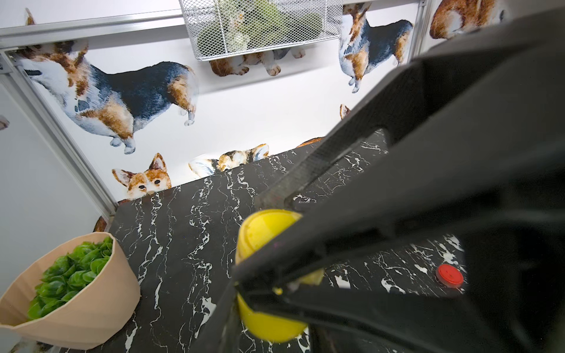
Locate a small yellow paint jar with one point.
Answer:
[268,325]

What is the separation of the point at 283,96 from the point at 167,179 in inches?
18.68

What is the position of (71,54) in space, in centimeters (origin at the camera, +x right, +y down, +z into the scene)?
(-46.5, -25.0, 44.7)

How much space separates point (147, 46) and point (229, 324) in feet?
2.069

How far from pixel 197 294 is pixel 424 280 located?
395 millimetres

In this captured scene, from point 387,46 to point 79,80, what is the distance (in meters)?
0.961

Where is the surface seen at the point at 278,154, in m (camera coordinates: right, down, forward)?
(0.005, -0.059, 0.728)

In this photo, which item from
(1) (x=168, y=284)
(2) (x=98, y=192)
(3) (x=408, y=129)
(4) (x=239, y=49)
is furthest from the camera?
(2) (x=98, y=192)

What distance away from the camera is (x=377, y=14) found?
2.233ft

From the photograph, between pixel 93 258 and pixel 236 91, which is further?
pixel 236 91

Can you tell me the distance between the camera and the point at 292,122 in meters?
0.744

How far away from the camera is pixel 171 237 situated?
0.471 m

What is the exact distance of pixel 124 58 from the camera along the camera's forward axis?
48.9 cm

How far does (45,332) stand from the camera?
24.5cm

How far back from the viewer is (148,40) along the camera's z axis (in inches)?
19.42

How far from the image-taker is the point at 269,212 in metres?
0.082

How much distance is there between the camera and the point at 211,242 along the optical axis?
1.458 feet

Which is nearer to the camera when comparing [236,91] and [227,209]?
[227,209]
